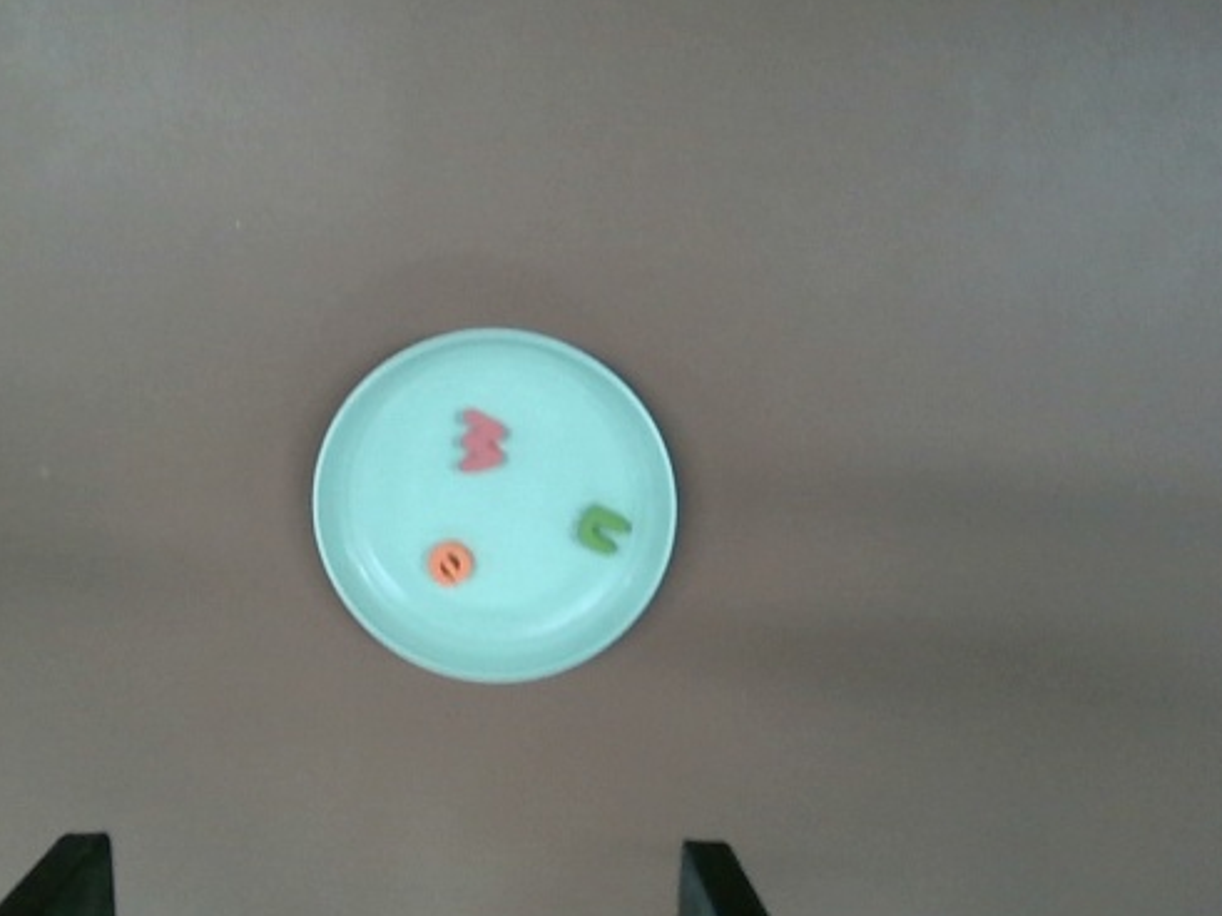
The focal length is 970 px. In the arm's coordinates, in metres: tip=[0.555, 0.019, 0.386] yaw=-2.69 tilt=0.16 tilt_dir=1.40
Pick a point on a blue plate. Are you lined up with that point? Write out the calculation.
Blue plate: pixel (494, 481)
Spot straight below the gripper: (507, 448)
Gap right in the picture ≈ -0.008 m
Gap up in the picture ≈ -0.018 m
Picture right, in the arm's axes = (cos(yaw), sin(yaw)) = (cos(-2.69), sin(-2.69)) = (-0.900, -0.436)
Picture up, in the arm's axes = (-sin(yaw), cos(yaw)) = (0.436, -0.900)
Move = gap right * picture right + gap up * picture up = -0.008 * (-0.900, -0.436) + (-0.018) * (0.436, -0.900) = (-0.001, 0.020) m
New position = tip + move = (0.555, 0.019) + (-0.001, 0.020) = (0.554, 0.039) m
Distance to move = sqrt((-0.001)^2 + 0.020^2) = 0.02002 m
Lined up (within 0.02 m)? 0.02002 >= 0.02, so no
